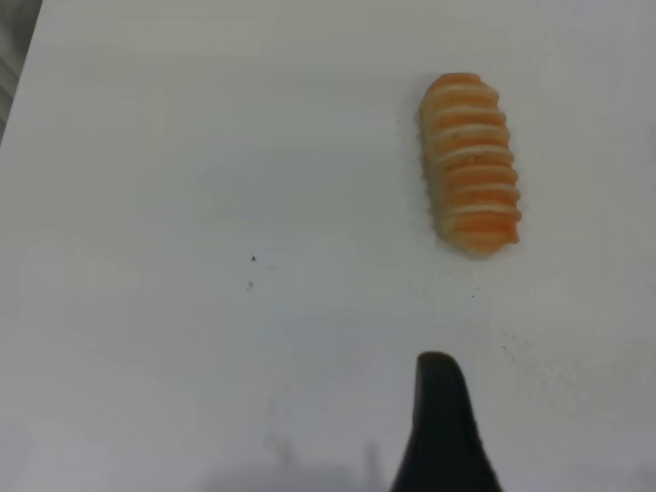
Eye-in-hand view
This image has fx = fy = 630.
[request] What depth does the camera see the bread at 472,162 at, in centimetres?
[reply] 45.5 cm
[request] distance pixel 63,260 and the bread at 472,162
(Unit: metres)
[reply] 0.308 m
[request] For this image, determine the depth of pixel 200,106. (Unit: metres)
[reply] 0.514 m
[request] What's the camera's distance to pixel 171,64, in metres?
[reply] 0.527 m
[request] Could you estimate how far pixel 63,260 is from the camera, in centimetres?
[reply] 46.8 cm
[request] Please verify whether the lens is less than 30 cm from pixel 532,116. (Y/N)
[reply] N
